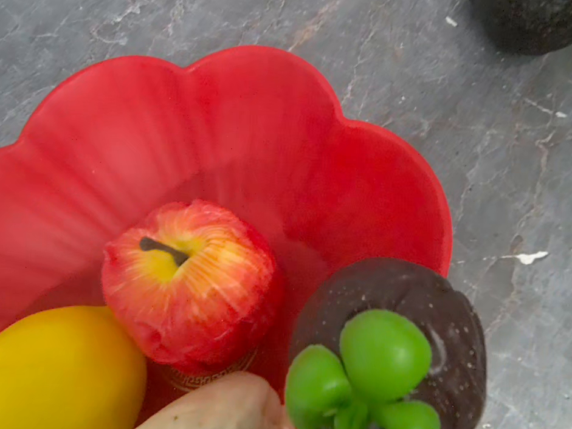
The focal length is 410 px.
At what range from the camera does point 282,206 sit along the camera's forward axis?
232 millimetres

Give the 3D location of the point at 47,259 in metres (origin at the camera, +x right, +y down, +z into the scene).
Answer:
(-0.122, 0.022, 0.238)

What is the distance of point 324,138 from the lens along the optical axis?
7.93 inches

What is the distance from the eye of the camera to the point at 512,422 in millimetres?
179

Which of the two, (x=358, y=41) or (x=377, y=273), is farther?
(x=358, y=41)

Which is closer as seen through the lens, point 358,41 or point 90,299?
point 90,299

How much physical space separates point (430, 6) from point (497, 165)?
0.115 metres

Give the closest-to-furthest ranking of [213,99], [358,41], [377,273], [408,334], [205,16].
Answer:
[408,334], [377,273], [213,99], [358,41], [205,16]

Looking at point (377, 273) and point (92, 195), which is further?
point (92, 195)

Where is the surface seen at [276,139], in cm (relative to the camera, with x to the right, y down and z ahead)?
(-0.3, -3.8, 22.4)

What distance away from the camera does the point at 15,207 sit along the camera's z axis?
0.755 ft

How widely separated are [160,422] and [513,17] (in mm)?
244

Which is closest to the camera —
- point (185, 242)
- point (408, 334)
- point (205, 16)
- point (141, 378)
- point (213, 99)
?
point (408, 334)

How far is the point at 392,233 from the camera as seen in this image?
0.611 feet

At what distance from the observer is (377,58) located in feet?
0.839

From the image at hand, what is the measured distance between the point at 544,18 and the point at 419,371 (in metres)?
0.194

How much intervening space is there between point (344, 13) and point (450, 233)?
0.176 m

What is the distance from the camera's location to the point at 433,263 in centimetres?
16.3

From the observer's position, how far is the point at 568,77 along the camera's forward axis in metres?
0.224

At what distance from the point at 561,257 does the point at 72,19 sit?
351 millimetres

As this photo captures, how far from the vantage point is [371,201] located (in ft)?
0.642

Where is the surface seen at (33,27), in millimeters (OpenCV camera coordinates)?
(-173, -124, 321)

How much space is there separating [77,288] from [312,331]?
0.559ft
